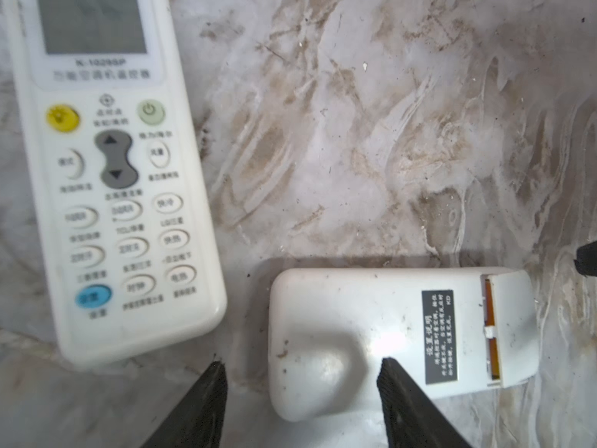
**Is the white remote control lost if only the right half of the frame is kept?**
yes

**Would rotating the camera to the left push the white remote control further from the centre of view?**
no

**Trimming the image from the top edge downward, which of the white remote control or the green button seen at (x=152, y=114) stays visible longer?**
the white remote control

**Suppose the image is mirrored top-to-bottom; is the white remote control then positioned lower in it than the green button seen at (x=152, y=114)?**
no

